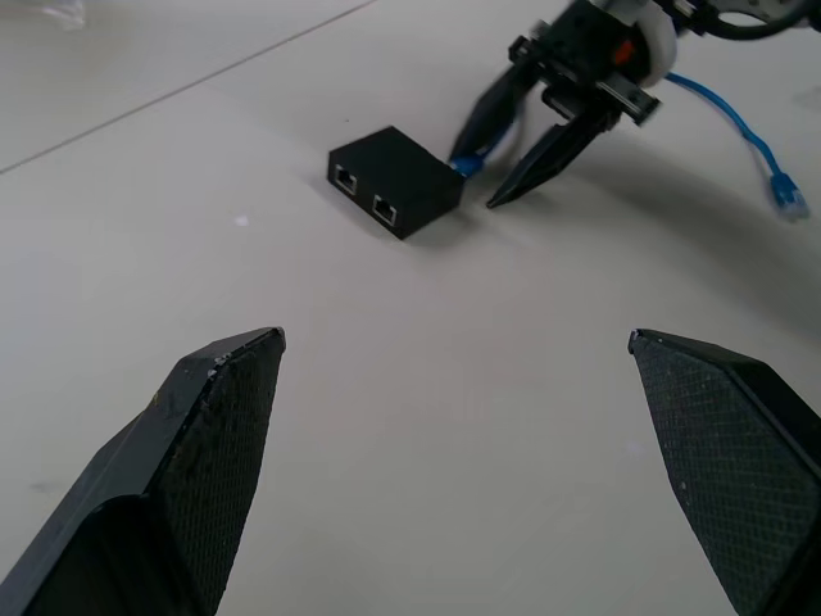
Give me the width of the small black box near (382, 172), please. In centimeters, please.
5.6 centimeters.
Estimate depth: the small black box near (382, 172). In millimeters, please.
239 millimeters.
